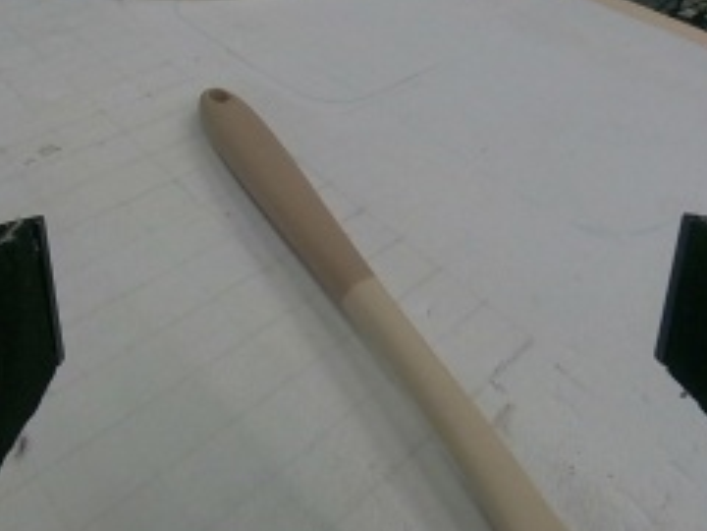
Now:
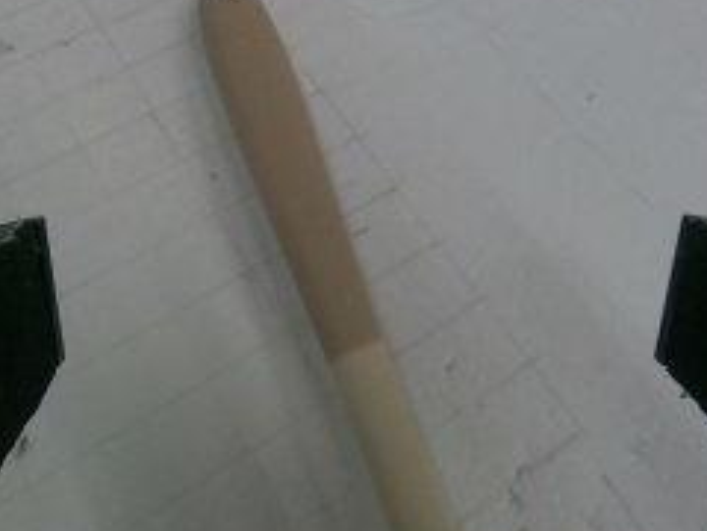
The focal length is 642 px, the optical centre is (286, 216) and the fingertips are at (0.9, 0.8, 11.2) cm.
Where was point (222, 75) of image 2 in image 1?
[226, 147]
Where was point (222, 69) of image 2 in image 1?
[225, 143]
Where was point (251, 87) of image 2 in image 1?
[250, 148]
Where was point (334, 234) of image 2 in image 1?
[331, 224]
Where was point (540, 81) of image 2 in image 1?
[449, 144]
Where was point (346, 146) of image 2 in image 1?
[322, 188]
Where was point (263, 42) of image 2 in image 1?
[253, 124]
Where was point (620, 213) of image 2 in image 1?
[525, 215]
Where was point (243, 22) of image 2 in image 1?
[236, 113]
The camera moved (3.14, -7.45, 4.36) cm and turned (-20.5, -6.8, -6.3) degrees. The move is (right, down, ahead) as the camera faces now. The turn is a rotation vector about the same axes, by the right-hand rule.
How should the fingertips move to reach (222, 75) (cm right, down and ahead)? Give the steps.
Match in image 1: (226, 147)
Lens distortion: small
Without the rotation = (226, 147) rotated by (20.5, 6.8, 6.3) degrees = (323, -108)
Shift in y = -108 − 75 = -183 px
Pixels from centre = -108 − 216 = -324 px
Depth = (focal length × move down − pixels from centre × move ahead) ÷ shift = (642 × (-7.45) − (-324) × 4.36) ÷ (-183) = (-4782.9 − (-1412.64)) ÷ (-183) = -3370.26 ÷ (-183) = 18.4 cm
Right of the camera = (x − centre x) × depth ÷ focal length = (222 − 286) × 18.4 ÷ 642 = -1.8 cm
Down from the camera = (y − centre y) × depth ÷ focal length = (75 − 216) × 18.4 ÷ 642 = -4.0 cm
Offset = (right, down, depth) − fingertips = (-1.8, -4.0, 18.4) − (0.9, 0.8, 11.2) = (-2.7, -4.8, 7.2) cm
Would the fingertips close on that exact spot? no
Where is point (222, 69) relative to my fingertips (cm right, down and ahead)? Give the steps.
Match in image 1: (225, 143)
Lens distortion: small
Without the rotation = (225, 143) rotated by (20.5, 6.8, 6.3) degrees = (322, -113)
Shift in y = -113 − 69 = -182 px
Pixels from centre = -113 − 216 = -329 px
Depth = (focal length × move down − pixels from centre × move ahead) ÷ shift = (642 × (-7.45) − (-329) × 4.36) ÷ (-182) = (-4782.9 − (-1434.44)) ÷ (-182) = -3348.46 ÷ (-182) = 18.4 cm
Right of the camera = (x − centre x) × depth ÷ focal length = (222 − 286) × 18.4 ÷ 642 = -1.8 cm
Down from the camera = (y − centre y) × depth ÷ focal length = (69 − 216) × 18.4 ÷ 642 = -4.2 cm
Offset = (right, down, depth) − fingertips = (-1.8, -4.2, 18.4) − (0.9, 0.8, 11.2) = (-2.7, -5.0, 7.2) cm
Would the fingertips close on that exact spot? no
